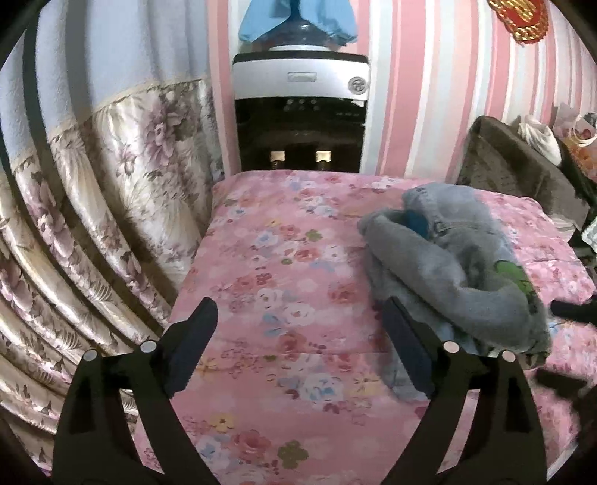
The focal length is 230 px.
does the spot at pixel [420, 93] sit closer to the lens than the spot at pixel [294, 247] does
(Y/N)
N.

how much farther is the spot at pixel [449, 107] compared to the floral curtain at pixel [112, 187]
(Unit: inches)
17.1

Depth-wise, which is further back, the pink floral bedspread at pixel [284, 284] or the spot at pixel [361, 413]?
pink floral bedspread at pixel [284, 284]

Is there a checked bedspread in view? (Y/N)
N.

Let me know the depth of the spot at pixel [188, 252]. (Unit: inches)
18.8

